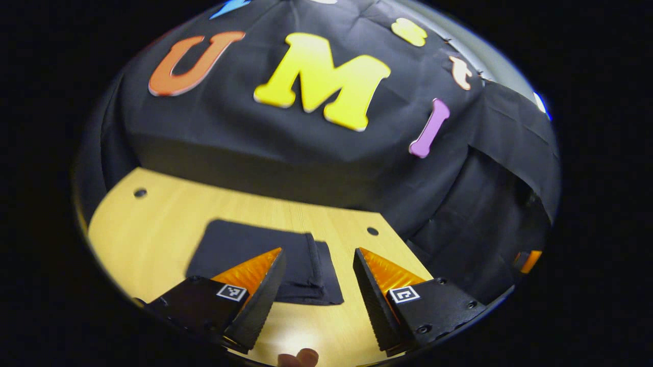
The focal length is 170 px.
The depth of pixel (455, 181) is 680 mm.
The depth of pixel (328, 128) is 413 mm.
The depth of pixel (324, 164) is 475 mm.
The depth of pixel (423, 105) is 417 mm.
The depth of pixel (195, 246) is 248 mm.
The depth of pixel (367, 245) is 494 mm.
